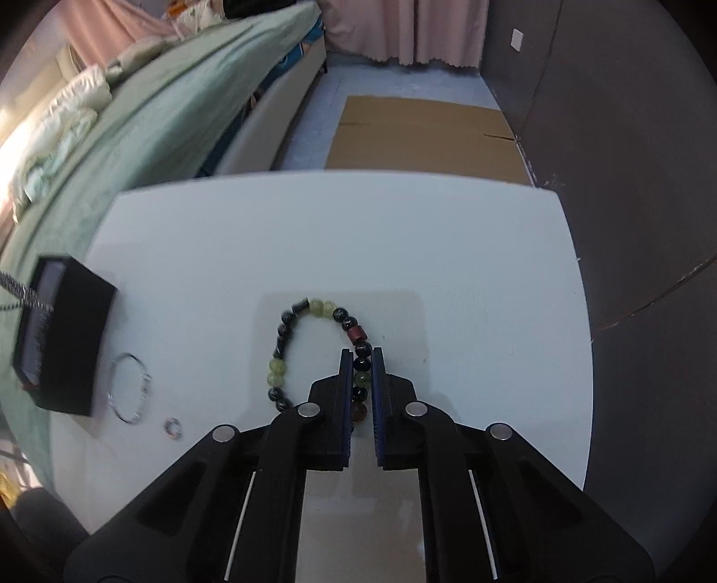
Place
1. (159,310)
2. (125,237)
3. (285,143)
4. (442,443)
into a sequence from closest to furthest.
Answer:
(442,443)
(159,310)
(125,237)
(285,143)

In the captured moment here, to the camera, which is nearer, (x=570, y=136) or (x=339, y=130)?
(x=570, y=136)

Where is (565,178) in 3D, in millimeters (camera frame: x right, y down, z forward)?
(557, -295, 550)

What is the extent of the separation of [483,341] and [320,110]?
1.166 metres

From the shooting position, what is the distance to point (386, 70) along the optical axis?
111.8 cm

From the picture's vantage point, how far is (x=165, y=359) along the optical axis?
0.143 m

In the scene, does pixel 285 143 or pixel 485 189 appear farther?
pixel 285 143

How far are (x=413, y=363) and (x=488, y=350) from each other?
4.1 cm

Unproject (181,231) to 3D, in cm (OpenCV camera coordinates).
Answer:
(-14.2, -4.4, 18.3)

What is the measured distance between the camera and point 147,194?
0.688 feet

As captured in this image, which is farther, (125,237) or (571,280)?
(125,237)

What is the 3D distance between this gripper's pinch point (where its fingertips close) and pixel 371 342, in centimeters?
1.4

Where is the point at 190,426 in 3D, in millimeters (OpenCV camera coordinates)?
(-100, 82, 125)

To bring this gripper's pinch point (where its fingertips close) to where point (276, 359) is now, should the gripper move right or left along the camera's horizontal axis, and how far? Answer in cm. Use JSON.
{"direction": "left", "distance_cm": 4.5}

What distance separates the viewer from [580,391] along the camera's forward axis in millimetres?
110

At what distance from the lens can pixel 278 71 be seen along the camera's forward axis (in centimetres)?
62.4

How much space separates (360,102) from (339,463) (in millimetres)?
1234

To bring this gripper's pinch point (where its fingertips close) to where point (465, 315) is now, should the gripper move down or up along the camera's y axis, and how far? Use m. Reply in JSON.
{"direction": "up", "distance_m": 0.022}

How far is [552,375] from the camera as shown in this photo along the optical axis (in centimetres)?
11.8

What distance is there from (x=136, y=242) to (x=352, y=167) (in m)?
0.729

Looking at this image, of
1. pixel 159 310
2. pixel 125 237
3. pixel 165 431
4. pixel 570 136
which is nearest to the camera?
pixel 165 431

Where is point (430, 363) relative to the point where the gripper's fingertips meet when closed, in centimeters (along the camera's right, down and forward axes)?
(3.4, 0.1, 0.2)

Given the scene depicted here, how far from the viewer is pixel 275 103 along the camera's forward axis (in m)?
0.642

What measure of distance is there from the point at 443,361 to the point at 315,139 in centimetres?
97.2

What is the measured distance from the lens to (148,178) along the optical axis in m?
0.283

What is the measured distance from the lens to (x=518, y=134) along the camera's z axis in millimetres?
803

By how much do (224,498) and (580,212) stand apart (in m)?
0.771
